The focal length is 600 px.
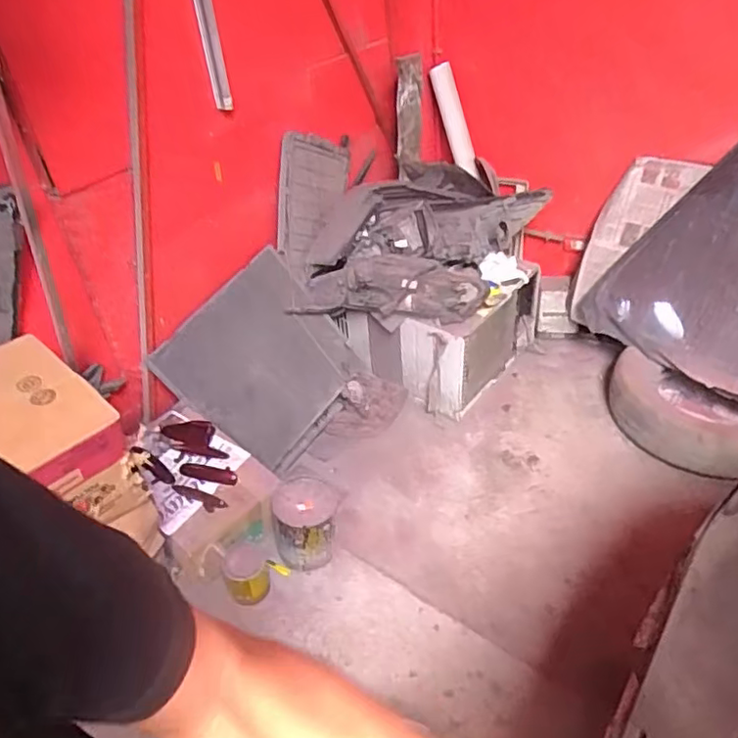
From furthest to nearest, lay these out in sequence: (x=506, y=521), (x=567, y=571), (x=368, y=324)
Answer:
(x=368, y=324)
(x=506, y=521)
(x=567, y=571)

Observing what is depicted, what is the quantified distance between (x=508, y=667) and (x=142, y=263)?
1301 mm

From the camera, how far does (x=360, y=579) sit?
152.2 cm

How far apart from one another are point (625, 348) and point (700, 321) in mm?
254

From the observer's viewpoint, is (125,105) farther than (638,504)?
No

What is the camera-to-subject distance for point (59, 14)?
1.14m

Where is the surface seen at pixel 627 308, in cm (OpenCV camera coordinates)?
(84.0, -19.5, 194.2)

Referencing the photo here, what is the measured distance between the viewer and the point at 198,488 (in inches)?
58.05

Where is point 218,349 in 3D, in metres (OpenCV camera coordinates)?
(-0.427, -0.054, 1.698)

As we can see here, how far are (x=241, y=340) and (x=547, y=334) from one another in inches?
47.02

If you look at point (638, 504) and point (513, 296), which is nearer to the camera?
point (638, 504)

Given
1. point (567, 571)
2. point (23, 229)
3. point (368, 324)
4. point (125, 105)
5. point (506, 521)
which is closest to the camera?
point (23, 229)

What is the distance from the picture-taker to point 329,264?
1.85 meters

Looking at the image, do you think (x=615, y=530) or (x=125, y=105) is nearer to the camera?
(x=125, y=105)

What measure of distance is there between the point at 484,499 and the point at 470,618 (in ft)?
1.28

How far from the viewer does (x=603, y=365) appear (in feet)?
7.22

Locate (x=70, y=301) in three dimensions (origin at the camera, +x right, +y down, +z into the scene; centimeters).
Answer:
(-65.8, -14.8, 132.0)

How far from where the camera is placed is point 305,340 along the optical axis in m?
1.84

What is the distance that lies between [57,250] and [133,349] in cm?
35.4

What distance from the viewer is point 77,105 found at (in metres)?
1.26

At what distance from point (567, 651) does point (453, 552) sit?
0.39m

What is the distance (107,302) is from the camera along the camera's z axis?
55.41 inches

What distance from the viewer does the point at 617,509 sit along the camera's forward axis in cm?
170.8
